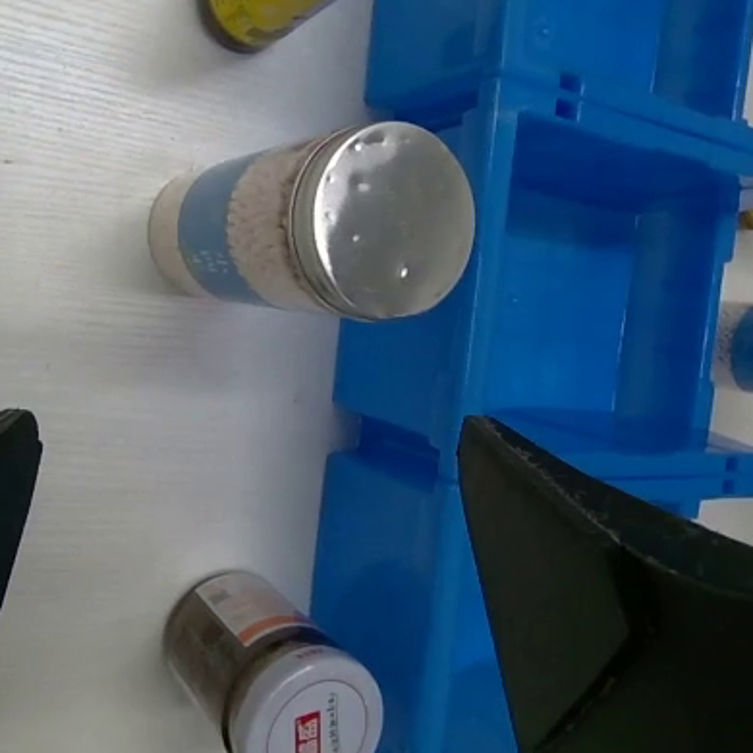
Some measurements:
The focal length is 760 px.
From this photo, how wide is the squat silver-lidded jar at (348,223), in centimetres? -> 5.2
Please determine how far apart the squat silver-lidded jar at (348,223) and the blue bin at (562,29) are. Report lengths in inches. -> 11.8
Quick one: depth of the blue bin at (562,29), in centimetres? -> 42.8
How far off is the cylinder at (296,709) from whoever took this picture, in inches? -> 11.1
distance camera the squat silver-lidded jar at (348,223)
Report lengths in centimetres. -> 21.1
